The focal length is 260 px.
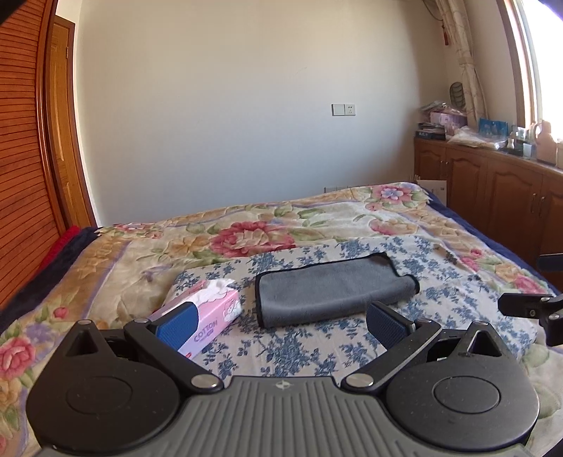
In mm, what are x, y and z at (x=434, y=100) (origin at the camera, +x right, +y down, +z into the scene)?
(1183, -1133, 1588)

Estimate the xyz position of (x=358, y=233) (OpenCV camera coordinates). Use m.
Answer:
(0.224, -0.030, 0.768)

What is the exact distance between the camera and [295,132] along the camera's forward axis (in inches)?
64.14

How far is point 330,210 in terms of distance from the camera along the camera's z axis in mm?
955

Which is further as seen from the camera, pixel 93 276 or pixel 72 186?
pixel 72 186

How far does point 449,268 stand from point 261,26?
1753 mm

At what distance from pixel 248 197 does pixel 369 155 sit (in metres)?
0.924

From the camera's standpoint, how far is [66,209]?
719mm

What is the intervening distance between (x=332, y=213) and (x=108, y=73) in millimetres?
1787

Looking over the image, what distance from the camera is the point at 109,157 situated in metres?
1.489

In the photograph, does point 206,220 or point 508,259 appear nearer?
point 508,259

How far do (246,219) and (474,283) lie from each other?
2.477 feet

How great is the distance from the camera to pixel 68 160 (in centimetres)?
126.4

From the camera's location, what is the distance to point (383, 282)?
18.94 inches

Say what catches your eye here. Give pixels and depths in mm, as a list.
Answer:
- blue flower cloth (317, 348): 363 mm
- bed (246, 229): 878 mm
- pink tissue box (208, 316): 374 mm

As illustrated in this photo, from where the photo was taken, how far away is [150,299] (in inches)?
21.46

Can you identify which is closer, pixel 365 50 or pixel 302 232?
pixel 302 232

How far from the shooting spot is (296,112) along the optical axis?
1574mm
